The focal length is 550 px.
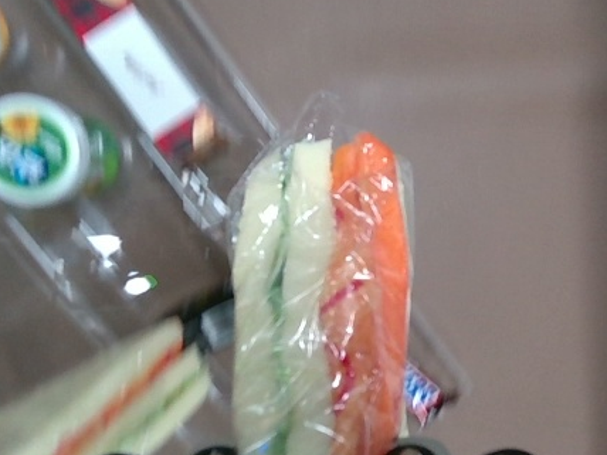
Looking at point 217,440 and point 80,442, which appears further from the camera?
point 217,440

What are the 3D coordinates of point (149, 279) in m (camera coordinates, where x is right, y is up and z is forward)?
(-0.130, -0.045, 0.485)

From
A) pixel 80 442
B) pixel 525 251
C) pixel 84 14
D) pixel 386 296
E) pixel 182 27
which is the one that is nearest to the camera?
pixel 386 296

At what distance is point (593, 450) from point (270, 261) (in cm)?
55.1

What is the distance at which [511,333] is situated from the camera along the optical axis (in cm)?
51.3

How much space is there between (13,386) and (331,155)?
1.493ft

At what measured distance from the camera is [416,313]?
0.505m

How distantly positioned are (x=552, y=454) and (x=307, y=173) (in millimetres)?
524

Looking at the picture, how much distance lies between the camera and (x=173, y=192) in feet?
1.575

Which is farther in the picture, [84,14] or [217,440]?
[217,440]

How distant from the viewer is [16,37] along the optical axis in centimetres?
45.9

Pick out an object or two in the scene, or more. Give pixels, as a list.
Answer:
- clear-wrapped sandwich (318, 308)

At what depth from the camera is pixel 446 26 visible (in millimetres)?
486

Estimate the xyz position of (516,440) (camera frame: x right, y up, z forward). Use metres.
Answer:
(0.212, -0.212, 0.523)

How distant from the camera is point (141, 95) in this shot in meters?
0.368

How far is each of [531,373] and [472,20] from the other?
0.344m

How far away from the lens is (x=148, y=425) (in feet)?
1.005

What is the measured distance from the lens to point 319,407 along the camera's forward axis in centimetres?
11.4
